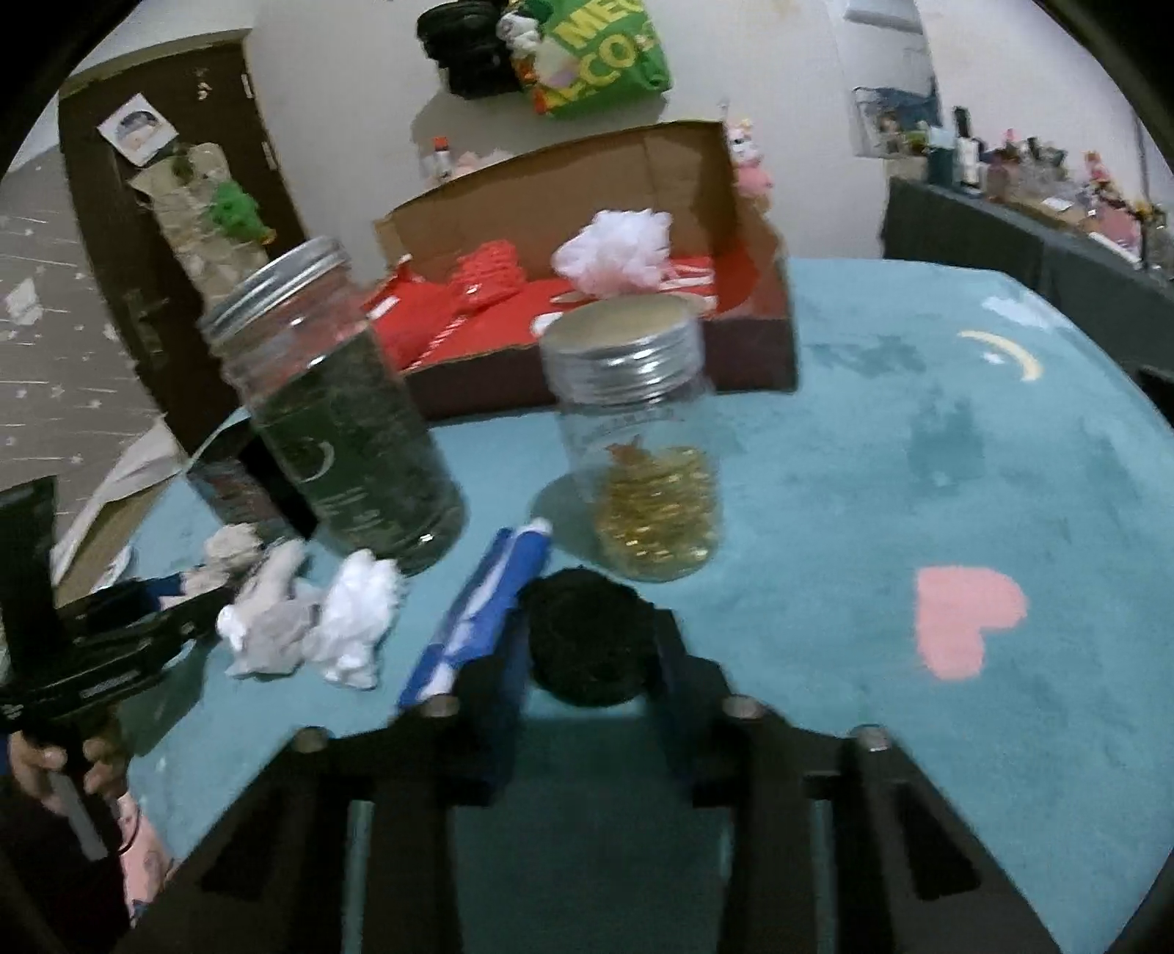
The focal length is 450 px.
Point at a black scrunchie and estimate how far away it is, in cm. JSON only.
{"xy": [593, 643], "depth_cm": 11.0}
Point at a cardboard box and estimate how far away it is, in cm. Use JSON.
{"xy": [532, 200], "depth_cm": 36.0}
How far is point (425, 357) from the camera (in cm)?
34.0
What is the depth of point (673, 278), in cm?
33.7
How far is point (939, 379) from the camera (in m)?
0.174
